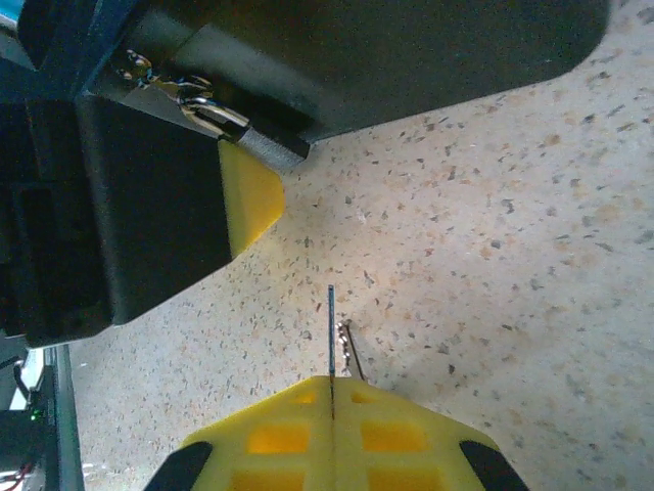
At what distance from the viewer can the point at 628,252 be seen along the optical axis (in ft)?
0.27

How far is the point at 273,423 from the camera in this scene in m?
0.07

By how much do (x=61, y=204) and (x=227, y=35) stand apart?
6.2 cm

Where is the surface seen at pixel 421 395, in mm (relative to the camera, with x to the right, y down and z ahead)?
(26, 41, 112)

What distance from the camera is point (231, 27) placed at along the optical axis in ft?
0.34

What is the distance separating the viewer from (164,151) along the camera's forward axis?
0.11 metres

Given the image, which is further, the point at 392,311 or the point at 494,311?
the point at 392,311

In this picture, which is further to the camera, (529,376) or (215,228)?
(215,228)

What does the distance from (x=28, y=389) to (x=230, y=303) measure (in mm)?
460

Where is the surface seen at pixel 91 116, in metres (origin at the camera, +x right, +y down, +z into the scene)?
(-0.058, -0.033, 0.097)

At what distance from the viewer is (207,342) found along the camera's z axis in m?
0.21

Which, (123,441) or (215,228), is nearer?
(215,228)

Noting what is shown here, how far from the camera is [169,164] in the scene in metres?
0.11

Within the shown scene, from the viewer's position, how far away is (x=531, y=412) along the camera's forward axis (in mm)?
90

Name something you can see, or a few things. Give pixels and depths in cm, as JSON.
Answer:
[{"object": "box", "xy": [388, 51], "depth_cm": 10.8}, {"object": "padlock", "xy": [217, 115], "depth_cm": 14.6}, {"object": "key", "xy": [332, 327], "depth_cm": 14.1}]

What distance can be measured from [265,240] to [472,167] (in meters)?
0.11

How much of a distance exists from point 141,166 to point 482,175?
94 mm

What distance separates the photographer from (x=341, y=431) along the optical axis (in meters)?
0.07
